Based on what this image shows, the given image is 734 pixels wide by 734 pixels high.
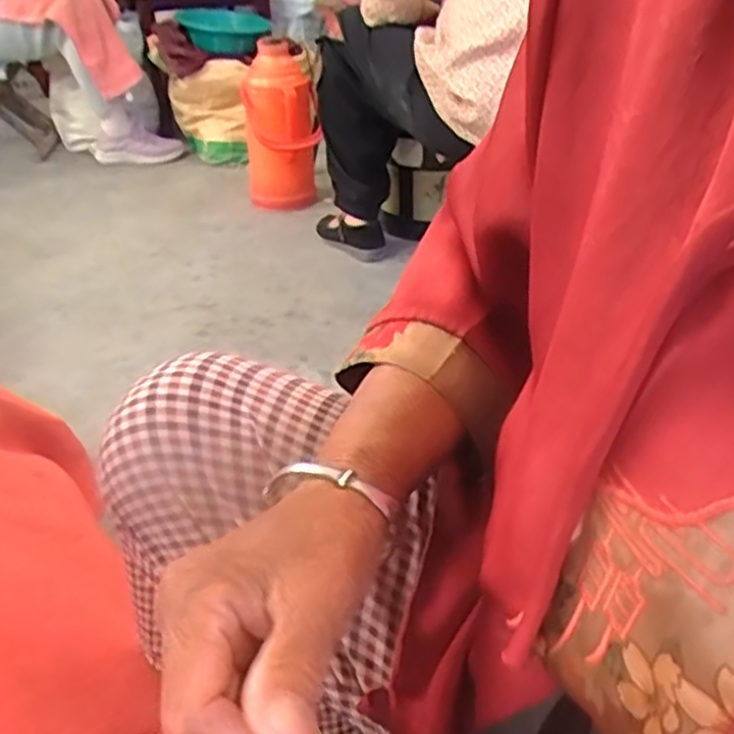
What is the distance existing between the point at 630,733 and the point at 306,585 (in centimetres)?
10.8

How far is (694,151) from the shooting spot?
0.185 metres

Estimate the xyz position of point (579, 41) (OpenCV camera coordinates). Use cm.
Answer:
(6.6, -10.1, 23.0)

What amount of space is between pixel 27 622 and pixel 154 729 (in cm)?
11.0

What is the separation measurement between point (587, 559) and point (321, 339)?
1.177m

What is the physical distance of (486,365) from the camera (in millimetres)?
341

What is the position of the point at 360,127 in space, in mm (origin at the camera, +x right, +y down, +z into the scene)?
(-12, -444, 1382)

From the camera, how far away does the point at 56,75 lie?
240.2 centimetres

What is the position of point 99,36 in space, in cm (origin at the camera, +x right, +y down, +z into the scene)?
(-76.5, -94.6, 212.6)

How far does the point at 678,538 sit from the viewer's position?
15.8cm

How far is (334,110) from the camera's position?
1401 mm

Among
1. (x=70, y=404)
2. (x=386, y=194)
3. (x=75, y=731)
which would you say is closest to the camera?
(x=75, y=731)

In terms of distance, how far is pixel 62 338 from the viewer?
1.409 metres

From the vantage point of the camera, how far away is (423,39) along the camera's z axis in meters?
1.210

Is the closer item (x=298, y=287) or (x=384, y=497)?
(x=384, y=497)

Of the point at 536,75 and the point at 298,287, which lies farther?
the point at 298,287

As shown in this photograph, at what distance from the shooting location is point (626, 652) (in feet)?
0.549

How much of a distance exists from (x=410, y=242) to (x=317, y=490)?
4.704 feet

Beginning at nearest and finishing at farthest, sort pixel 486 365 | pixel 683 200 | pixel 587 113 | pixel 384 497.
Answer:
1. pixel 683 200
2. pixel 587 113
3. pixel 384 497
4. pixel 486 365

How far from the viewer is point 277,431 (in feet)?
1.225

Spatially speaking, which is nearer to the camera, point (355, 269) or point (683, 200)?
point (683, 200)

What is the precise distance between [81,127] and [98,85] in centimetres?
27.4

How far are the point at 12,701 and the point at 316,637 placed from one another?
0.280 meters
